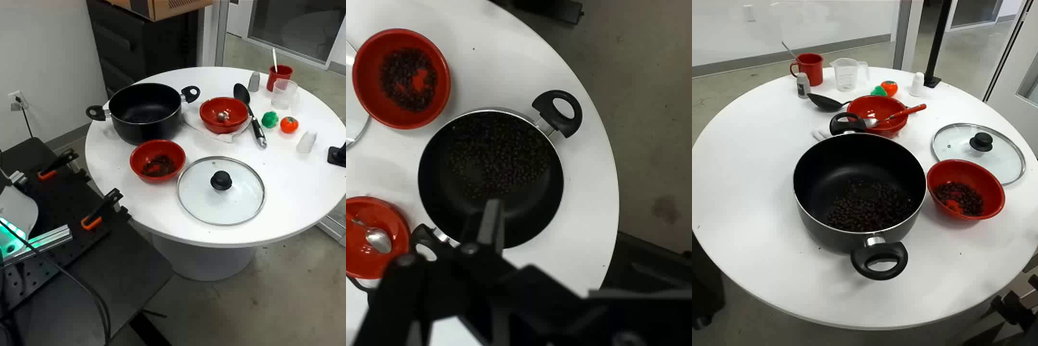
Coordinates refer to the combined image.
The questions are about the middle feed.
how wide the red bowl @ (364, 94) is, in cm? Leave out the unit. 16.1
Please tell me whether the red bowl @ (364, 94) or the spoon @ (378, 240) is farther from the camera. spoon
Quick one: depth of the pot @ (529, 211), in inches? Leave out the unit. 26.4
